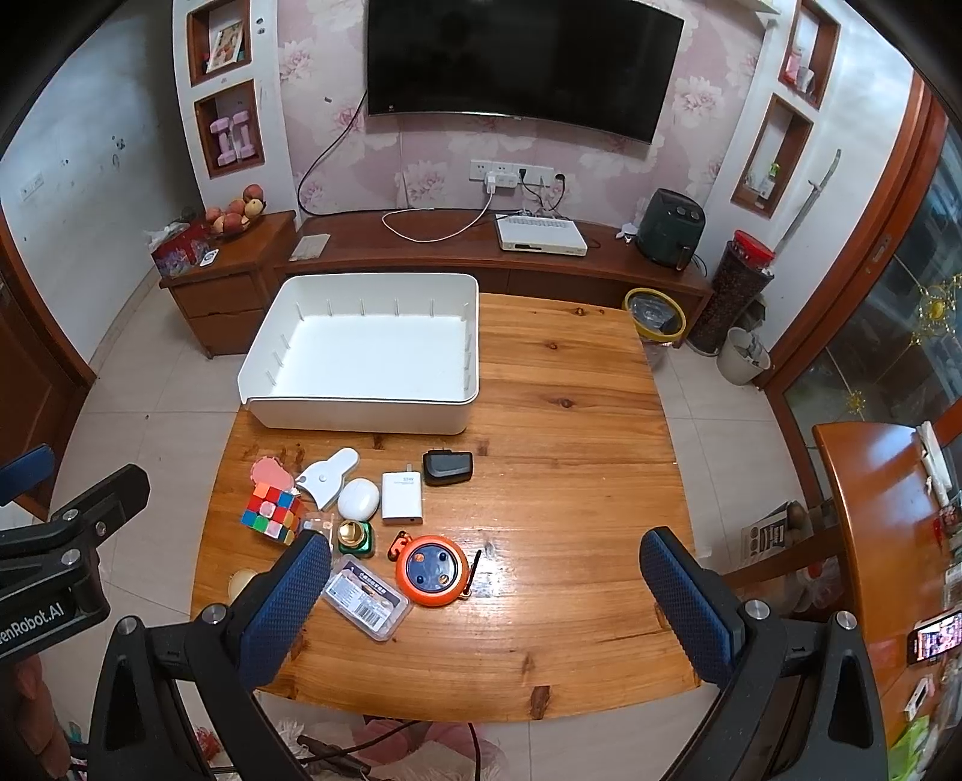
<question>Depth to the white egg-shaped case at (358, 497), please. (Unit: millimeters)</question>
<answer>395 mm</answer>
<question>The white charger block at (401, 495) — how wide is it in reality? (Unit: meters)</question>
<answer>0.046 m</answer>
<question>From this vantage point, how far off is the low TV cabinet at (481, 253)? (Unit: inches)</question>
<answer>46.4 in</answer>
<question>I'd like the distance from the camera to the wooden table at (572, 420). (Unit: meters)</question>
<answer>0.505 m</answer>
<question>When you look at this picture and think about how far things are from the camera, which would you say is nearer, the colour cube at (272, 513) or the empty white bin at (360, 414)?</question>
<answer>the colour cube</answer>
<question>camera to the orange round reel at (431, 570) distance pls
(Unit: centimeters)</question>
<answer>35.2 cm</answer>
